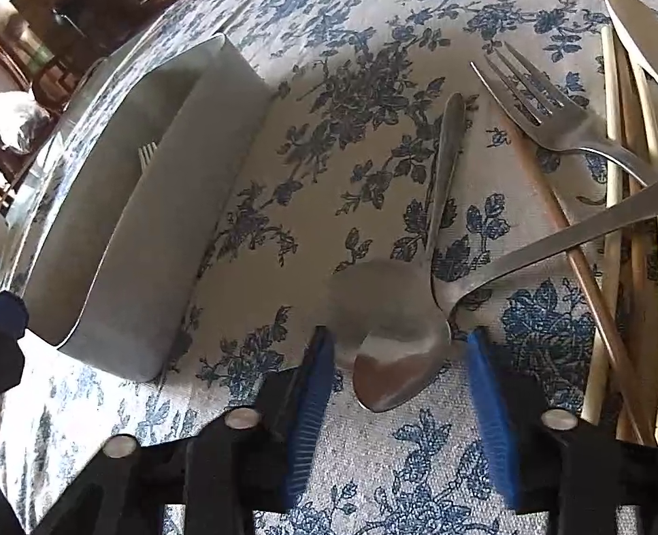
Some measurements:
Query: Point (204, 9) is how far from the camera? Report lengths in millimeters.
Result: 533 millimeters.
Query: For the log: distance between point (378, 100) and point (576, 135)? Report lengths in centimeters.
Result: Just about 10.6 centimeters.
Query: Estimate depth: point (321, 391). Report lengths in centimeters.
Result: Around 10.9 centimeters.
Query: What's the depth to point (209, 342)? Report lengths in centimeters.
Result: Roughly 19.0 centimeters.
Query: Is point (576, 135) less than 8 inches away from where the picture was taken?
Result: Yes.
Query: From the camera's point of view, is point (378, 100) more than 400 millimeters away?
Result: No.
